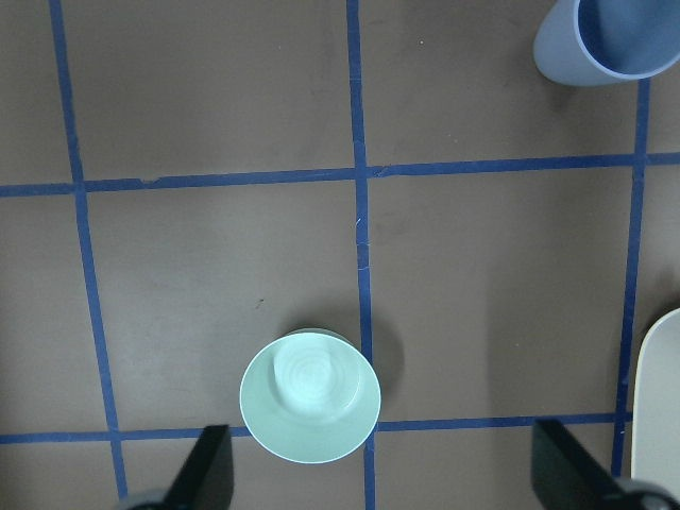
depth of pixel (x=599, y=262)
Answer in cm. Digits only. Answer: 43.6
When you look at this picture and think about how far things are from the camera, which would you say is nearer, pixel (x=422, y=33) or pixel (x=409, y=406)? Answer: pixel (x=422, y=33)
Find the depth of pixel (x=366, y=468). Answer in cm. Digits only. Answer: 47.9
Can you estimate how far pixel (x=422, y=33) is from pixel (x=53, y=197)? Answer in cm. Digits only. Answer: 34.4
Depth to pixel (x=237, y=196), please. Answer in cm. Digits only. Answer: 42.9
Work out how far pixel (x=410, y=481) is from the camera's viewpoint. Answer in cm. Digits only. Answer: 48.1
